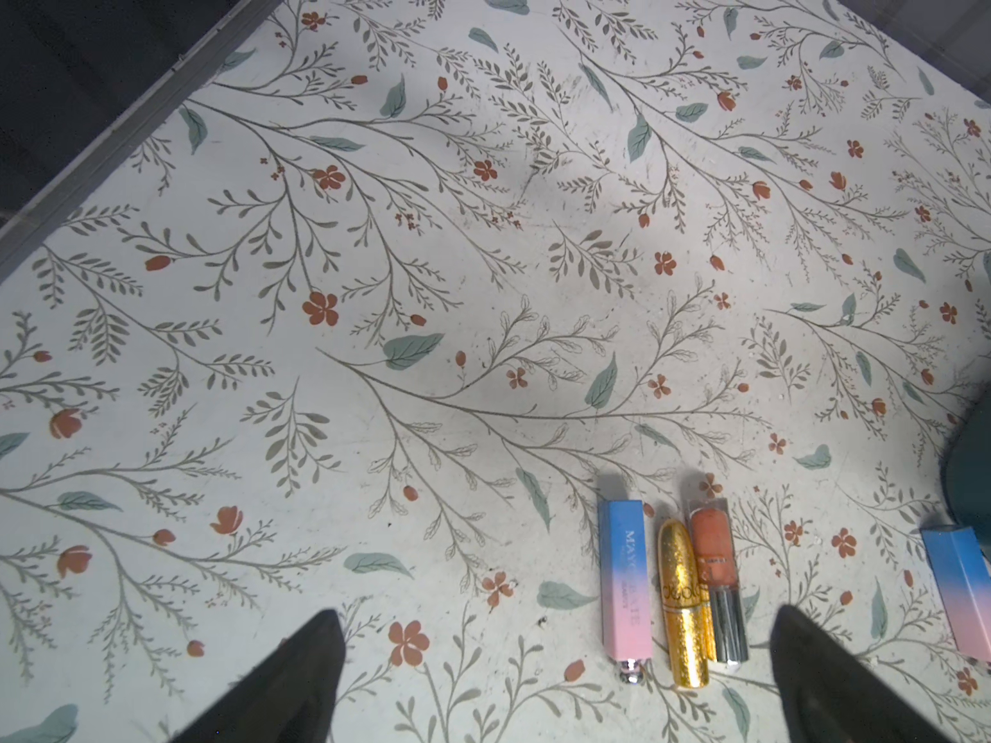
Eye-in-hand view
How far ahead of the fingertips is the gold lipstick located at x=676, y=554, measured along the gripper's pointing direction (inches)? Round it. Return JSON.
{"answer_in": 4}
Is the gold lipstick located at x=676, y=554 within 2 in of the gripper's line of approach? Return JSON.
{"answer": false}
